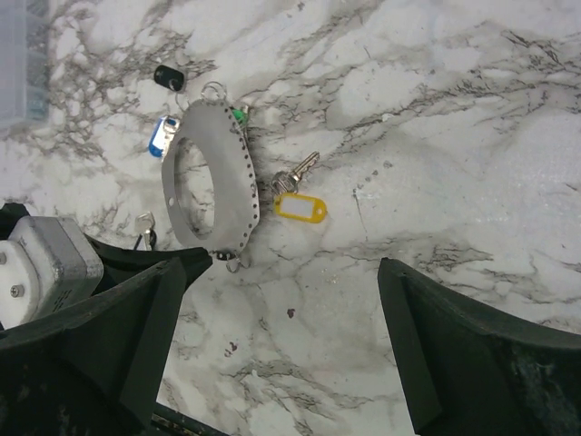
**Question:** Say whether the blue tag near (163,134) is located less than 20 centimetres from the camera that shot this.
**Answer:** no

**Question:** Need depth of point (384,226) from the camera. Give it in centimeters. Tell me briefly.
**Answer:** About 28.1 centimetres from the camera.

**Question:** How much distance separates the camera from the black fob near (169,77)? Give it in centimeters. Tell me briefly.
**Answer:** 39.2 centimetres or so.

**Question:** From where this photo was taken, how far away is point (448,142)? Give it in centimeters. Tell me briefly.
**Answer:** Looks like 25.8 centimetres.

**Question:** what is distance of point (195,30) to the camera
Give it in centimeters. Tell me briefly.
**Answer:** Its depth is about 37.8 centimetres.

**Question:** Tell me the distance from the viewpoint to point (520,342). Give it in centimeters. Tell me briefly.
**Answer:** The depth is 6.0 centimetres.

**Question:** Which would the camera see as farther away: point (339,106) or point (44,278)? Tell me briefly.
**Answer:** Point (339,106) is further away.

